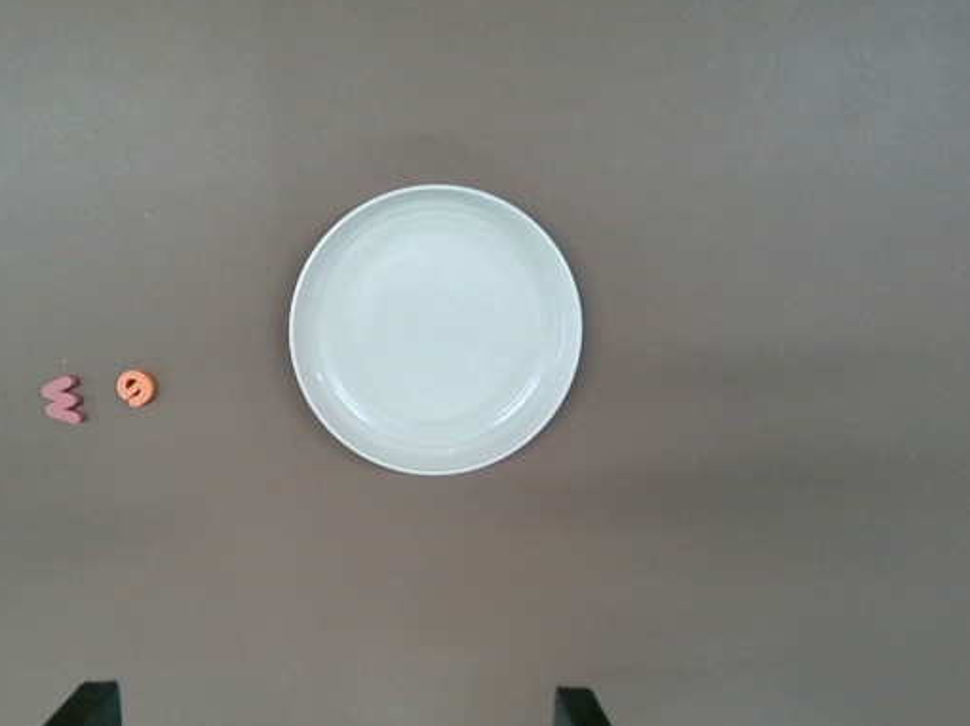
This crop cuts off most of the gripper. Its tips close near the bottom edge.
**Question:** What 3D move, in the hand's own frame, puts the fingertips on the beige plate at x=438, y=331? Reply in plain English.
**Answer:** 46 mm to the right, 92 mm up and 369 mm forward, relative to the hand.

